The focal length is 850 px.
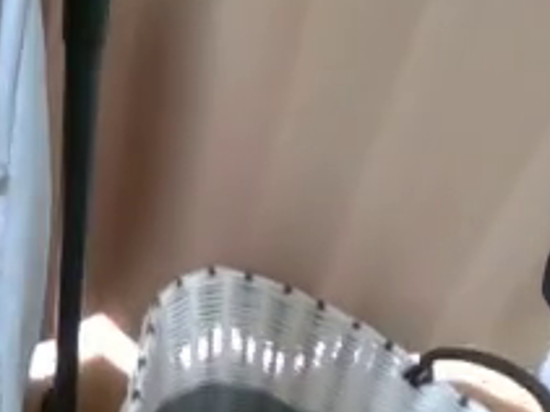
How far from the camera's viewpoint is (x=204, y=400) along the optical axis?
0.82 metres

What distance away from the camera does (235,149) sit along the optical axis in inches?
36.76

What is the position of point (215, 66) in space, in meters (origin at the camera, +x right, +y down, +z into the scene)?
(-0.060, -0.134, 0.842)

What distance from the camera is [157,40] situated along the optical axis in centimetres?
79.8

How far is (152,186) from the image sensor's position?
94.8cm

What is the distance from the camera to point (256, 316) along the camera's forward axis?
2.465 ft

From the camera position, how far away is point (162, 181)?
3.113ft

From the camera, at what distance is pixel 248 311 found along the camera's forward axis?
746 mm

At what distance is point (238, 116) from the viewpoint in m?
0.90

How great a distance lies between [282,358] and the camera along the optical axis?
78.4cm

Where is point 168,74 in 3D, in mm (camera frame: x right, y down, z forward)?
(-106, -127, 835)
